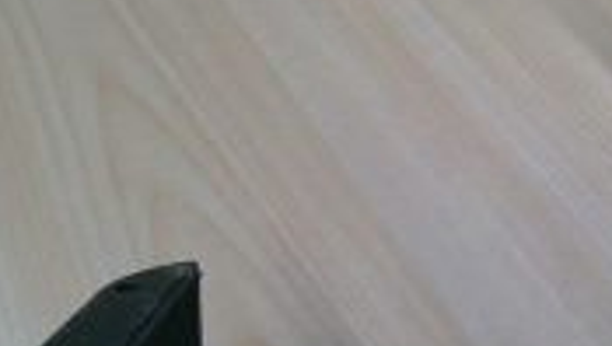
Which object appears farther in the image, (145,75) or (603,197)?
(145,75)

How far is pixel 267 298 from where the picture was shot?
15.2 cm

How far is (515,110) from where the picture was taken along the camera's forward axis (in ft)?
0.557

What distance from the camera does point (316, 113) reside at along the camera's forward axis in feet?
0.588

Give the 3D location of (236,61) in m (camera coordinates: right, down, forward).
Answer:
(-0.016, -0.027, 0.195)

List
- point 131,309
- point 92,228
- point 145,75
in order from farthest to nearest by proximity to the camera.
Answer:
1. point 145,75
2. point 92,228
3. point 131,309

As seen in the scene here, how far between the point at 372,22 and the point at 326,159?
0.144ft

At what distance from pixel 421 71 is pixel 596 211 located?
0.179 ft

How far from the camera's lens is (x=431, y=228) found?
6.09 inches

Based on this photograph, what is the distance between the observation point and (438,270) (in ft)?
0.487

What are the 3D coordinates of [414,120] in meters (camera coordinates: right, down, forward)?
(0.025, -0.012, 0.173)

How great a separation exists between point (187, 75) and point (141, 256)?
5.2 cm

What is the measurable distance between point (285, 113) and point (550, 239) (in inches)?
2.69

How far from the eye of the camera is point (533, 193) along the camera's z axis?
15.5cm

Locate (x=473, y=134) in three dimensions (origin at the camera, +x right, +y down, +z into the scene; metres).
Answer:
(0.037, -0.008, 0.167)

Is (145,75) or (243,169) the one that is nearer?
(243,169)

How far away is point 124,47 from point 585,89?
11.6 centimetres

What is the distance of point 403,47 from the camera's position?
0.615 feet

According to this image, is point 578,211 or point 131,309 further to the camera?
point 578,211

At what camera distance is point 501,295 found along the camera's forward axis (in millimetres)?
143

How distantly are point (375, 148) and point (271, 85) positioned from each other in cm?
3.3

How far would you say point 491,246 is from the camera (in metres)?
0.149

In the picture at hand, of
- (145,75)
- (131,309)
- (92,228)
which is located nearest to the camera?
(131,309)
